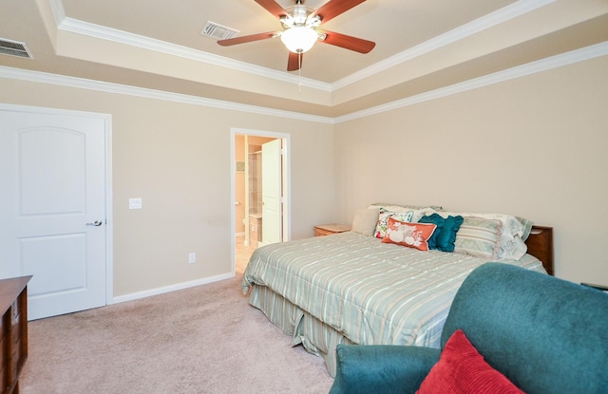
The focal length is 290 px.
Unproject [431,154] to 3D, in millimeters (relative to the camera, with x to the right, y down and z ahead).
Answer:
(1570, -525, 3602)

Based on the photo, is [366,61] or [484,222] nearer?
[484,222]

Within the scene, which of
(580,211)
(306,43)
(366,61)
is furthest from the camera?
(366,61)

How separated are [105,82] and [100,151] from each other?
738 mm

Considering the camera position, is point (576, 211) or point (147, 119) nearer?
point (576, 211)

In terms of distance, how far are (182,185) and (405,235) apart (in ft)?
8.83

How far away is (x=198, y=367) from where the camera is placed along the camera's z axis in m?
2.13

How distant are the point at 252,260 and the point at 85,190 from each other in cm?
190

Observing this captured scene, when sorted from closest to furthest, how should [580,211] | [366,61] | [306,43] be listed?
[306,43]
[580,211]
[366,61]

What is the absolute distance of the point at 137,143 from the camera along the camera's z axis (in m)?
3.36

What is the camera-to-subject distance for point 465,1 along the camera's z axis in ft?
7.35

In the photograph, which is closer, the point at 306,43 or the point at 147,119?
the point at 306,43

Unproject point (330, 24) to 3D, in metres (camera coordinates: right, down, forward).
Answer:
(0.23, -1.52, 2.57)

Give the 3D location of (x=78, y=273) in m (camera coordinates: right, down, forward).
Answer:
(-2.36, 0.80, 3.06)

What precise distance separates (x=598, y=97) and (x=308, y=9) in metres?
2.47

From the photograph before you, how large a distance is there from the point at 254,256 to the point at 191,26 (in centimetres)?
223

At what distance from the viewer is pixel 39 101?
9.41 ft

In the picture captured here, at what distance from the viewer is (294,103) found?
4.00 metres

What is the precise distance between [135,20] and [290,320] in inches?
113

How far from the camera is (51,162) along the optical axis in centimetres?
291

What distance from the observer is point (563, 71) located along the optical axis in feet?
8.45

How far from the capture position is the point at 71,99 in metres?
3.01

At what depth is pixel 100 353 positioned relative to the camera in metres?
2.30
